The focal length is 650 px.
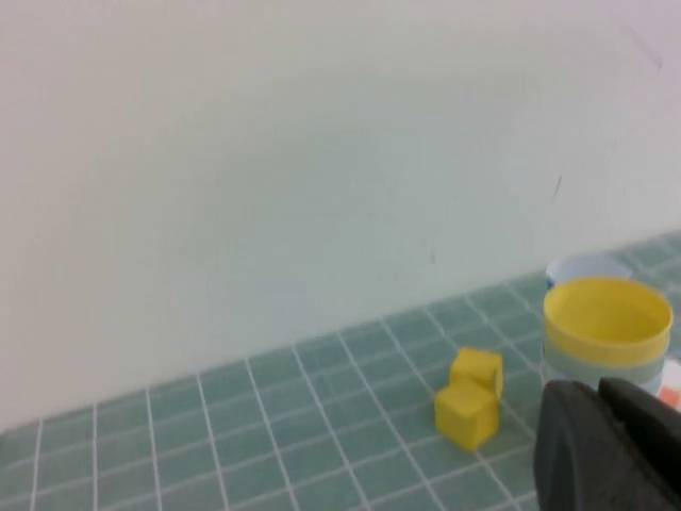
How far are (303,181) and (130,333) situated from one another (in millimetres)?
213

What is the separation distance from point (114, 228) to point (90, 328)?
0.326 ft

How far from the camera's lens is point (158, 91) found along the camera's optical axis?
1.692 ft

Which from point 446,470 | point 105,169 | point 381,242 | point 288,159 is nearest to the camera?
point 446,470

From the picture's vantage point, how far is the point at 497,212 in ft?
2.221

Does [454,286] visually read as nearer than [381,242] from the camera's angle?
No

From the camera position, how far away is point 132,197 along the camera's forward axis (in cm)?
54.6

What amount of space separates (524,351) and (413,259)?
14.3 cm

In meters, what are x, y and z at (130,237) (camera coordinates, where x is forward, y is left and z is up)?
(0.561, 0.183, 0.021)

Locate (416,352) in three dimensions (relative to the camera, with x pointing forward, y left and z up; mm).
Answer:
(623, -71, -88)

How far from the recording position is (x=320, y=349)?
2.122 ft

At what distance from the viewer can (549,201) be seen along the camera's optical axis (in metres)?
0.694

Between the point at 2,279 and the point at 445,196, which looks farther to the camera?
the point at 445,196

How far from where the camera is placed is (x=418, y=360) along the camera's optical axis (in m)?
0.613

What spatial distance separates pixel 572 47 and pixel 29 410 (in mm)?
611

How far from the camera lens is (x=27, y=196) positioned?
1.702 feet

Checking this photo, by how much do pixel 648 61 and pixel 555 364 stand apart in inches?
15.47

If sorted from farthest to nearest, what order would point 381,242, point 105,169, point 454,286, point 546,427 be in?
point 454,286 > point 381,242 > point 105,169 > point 546,427

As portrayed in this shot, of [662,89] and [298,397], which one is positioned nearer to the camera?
[298,397]

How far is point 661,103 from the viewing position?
68.5 cm

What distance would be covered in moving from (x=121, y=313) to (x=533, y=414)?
1.210ft

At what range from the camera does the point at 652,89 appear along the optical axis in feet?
2.211

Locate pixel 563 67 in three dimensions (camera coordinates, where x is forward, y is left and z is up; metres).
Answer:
(0.627, -0.212, 0.187)
